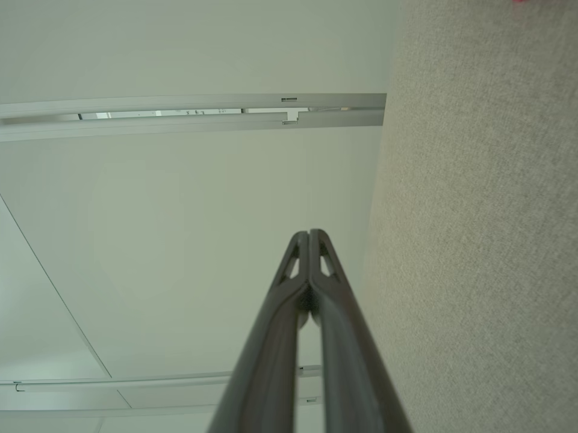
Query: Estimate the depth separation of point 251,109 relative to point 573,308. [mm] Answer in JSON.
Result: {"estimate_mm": 530}
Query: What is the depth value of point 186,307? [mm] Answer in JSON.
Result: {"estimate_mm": 922}
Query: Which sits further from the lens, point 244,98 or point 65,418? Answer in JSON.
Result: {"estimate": "point 65,418"}
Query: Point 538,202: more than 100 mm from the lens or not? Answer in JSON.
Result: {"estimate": true}
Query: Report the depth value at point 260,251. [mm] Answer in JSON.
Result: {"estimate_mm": 848}
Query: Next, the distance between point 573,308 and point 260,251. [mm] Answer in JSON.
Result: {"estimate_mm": 752}
